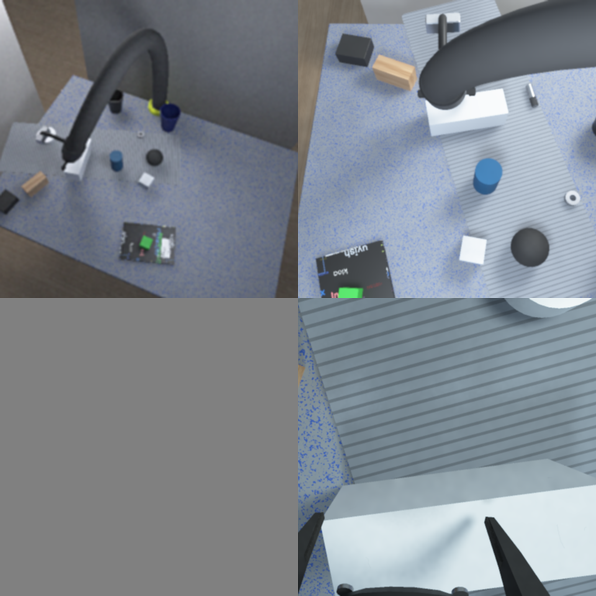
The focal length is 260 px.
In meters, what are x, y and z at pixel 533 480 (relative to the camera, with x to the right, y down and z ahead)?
(0.050, 0.020, 0.166)

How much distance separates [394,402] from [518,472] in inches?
3.81

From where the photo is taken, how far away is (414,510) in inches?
5.38

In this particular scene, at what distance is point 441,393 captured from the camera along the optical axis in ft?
0.608

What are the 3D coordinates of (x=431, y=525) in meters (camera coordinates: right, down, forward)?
(-0.009, 0.042, 0.140)

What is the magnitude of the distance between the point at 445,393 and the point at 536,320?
0.077 metres

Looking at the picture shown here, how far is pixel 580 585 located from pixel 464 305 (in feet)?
0.774

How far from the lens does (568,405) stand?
0.670 feet

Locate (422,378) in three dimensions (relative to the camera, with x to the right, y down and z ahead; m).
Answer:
(-0.018, -0.048, 0.181)

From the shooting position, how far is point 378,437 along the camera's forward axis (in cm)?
18.3

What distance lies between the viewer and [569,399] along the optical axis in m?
0.204

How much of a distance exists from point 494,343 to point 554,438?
82mm

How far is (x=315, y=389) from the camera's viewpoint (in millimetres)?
170

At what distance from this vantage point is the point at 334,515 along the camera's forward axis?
0.440ft

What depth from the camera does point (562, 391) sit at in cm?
20.2

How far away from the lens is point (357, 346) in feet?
0.554
